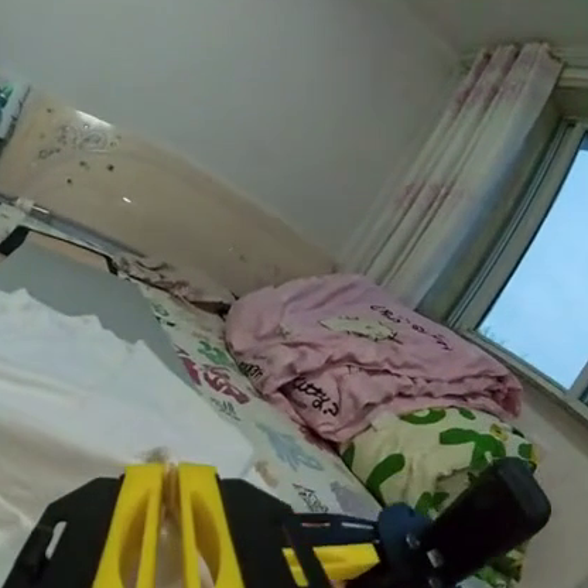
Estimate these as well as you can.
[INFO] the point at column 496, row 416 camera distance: 5.0 feet.
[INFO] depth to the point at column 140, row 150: 9.1 feet.
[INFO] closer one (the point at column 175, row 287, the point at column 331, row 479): The point at column 331, row 479.
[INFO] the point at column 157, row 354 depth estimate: 3.5 feet.
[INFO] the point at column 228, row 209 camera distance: 10.1 feet.
